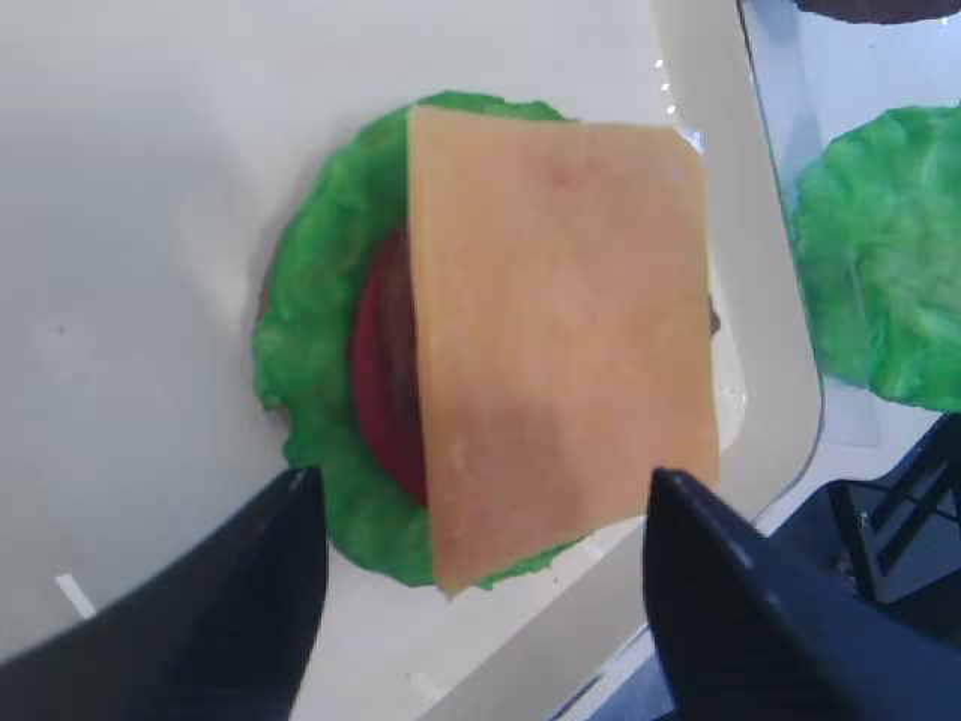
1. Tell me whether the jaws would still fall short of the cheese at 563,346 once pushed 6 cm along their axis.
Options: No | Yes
No
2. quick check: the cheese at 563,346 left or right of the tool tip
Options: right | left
right
